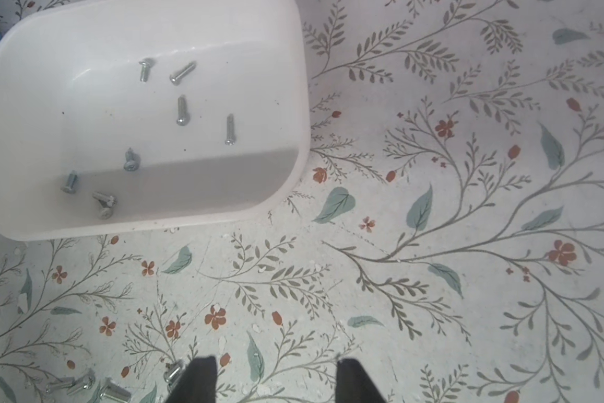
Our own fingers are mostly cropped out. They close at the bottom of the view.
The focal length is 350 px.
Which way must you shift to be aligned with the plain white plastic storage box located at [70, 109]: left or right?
Hmm, left.
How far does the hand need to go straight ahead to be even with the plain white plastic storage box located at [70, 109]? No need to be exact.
Looks like 26 cm.
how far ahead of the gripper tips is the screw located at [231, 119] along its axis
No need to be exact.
About 22 cm along the axis.
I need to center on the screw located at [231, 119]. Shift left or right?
Should be left.
